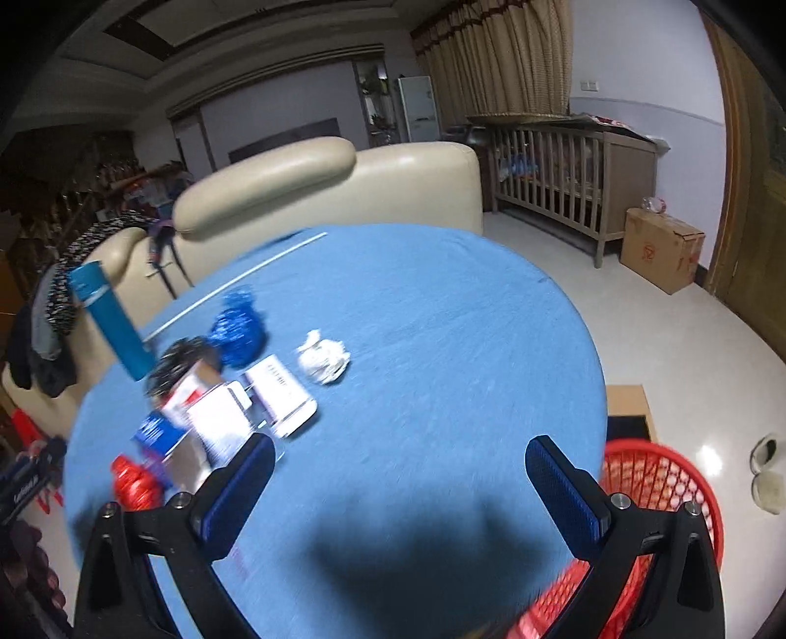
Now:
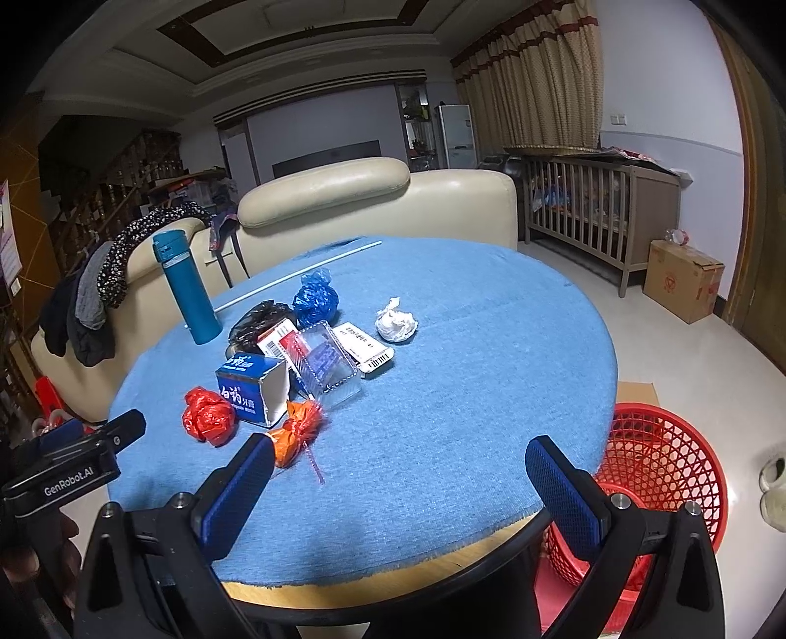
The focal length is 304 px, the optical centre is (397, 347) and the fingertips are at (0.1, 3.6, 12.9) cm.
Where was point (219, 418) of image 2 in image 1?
[143, 494]
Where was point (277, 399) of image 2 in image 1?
[192, 473]
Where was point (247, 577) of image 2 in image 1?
out of view
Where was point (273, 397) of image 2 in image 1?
[186, 473]
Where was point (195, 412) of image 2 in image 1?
[120, 487]
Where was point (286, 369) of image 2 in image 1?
[194, 440]
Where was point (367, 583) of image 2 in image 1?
out of view
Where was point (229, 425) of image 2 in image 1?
[154, 500]
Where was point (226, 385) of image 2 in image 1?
[143, 455]
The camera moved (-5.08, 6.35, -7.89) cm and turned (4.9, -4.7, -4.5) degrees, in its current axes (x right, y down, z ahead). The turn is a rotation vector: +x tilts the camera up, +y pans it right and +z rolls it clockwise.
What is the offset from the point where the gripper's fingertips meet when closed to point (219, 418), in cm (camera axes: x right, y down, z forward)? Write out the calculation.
Same point in image 1: (143, 494)
Lens distortion: too large to triangulate
Estimated depth ≈ 27.0 cm
Right of the camera ≈ -18.4 cm
Down from the camera ≈ 7.4 cm
From the fingertips = (right, down, depth) − fingertips = (-18.4, 7.4, 27.0) − (0.1, 3.6, 12.9) = (-18.5, 3.8, 14.1) cm
Is that point where the fingertips would close? no
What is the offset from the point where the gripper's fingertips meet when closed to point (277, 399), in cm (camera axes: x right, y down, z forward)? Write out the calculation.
Same point in image 1: (192, 473)
Lens distortion: too large to triangulate
Estimated depth ≈ 29.3 cm
Right of the camera ≈ -12.4 cm
Down from the camera ≈ 5.4 cm
From the fingertips = (right, down, depth) − fingertips = (-12.4, 5.4, 29.3) − (0.1, 3.6, 12.9) = (-12.5, 1.8, 16.4) cm
Is that point where the fingertips would close? no
